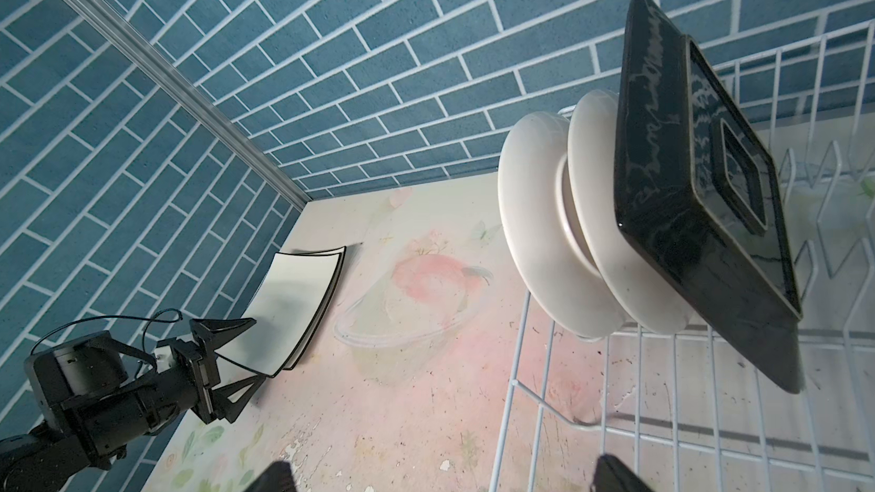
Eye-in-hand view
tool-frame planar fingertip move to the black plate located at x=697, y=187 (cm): 14.0 to the right, 4.0 up
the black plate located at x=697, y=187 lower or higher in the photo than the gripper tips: higher
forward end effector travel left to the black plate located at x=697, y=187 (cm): 12.8
